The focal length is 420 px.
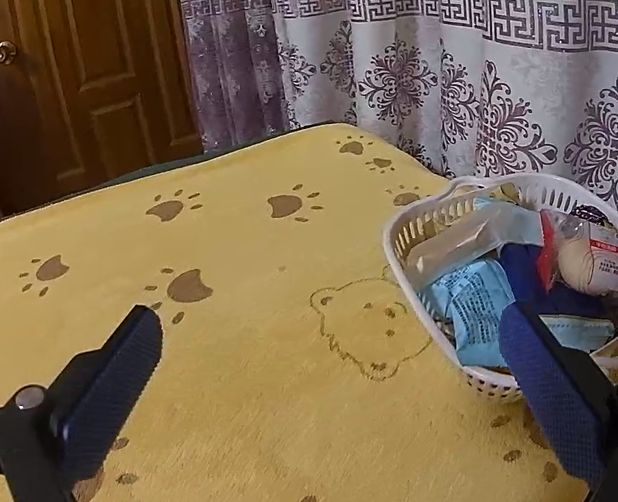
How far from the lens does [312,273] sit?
350 mm

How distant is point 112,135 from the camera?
1224 mm

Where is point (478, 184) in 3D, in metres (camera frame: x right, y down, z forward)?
(0.127, -0.048, 0.295)

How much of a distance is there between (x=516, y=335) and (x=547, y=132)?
29.6cm

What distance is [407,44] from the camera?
53.9 cm

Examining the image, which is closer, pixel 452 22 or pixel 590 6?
pixel 590 6

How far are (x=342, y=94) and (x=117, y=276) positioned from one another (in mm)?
531

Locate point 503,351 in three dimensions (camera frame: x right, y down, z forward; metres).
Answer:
(0.054, 0.030, 0.108)

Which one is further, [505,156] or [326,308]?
[505,156]

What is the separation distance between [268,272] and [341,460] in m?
0.179

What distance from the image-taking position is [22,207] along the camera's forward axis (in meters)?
1.208

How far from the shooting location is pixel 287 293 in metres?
0.335

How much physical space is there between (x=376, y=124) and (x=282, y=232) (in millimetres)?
275

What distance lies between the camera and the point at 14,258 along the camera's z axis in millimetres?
396

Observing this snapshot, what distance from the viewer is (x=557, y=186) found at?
28.0 centimetres

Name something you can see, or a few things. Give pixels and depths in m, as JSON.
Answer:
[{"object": "yellow paw-print cloth", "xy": [197, 386], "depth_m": 0.271}, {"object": "white plastic basket", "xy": [403, 235], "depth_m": 0.282}, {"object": "light blue packet", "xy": [475, 304], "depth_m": 0.202}, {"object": "brown door", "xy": [74, 9], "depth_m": 0.966}, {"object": "red-edged bun packet", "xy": [592, 266], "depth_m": 0.176}]

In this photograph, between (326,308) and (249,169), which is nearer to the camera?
(326,308)

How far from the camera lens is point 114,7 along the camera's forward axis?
1018mm
